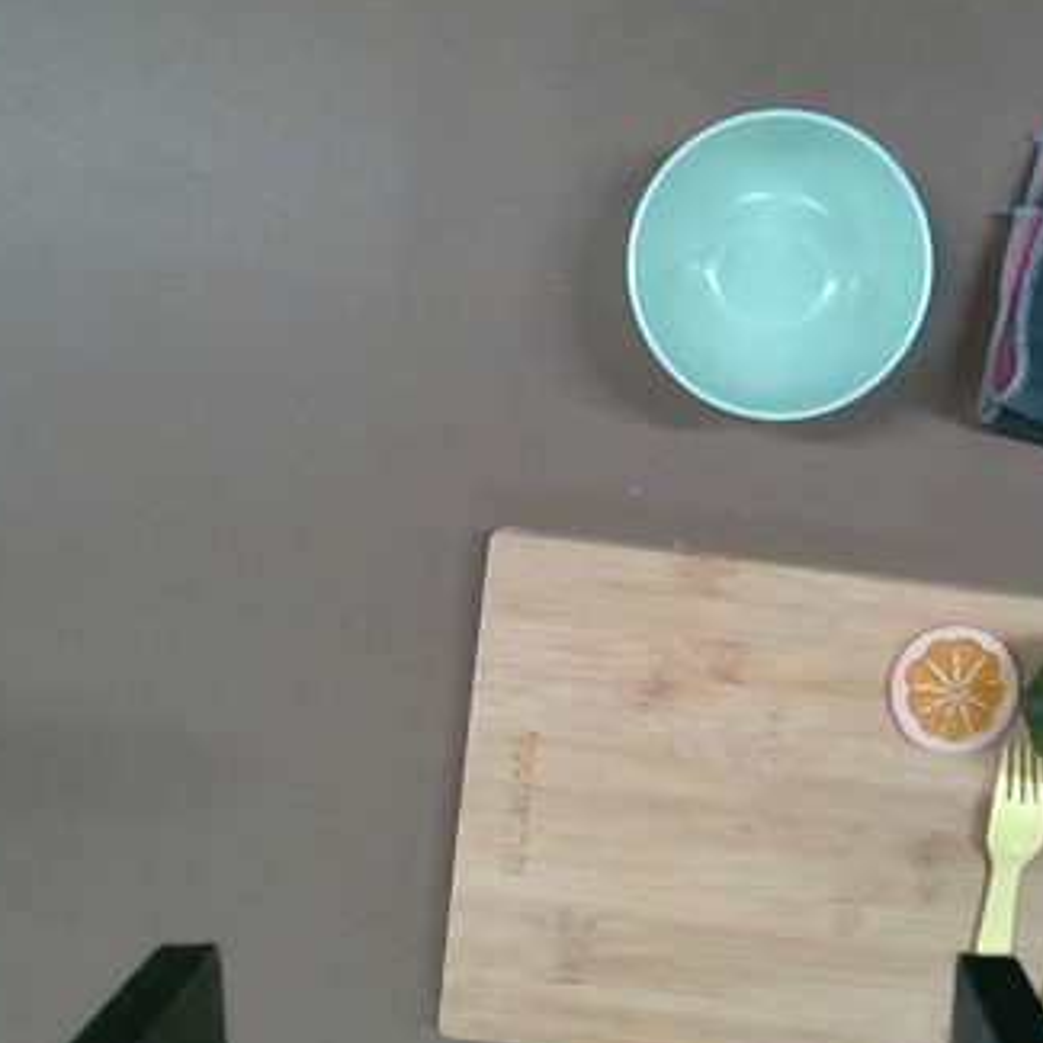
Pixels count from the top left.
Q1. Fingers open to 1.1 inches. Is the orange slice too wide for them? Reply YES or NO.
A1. YES

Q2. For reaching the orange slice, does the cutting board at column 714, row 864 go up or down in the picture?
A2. up

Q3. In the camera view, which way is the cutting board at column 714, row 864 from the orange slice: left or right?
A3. left

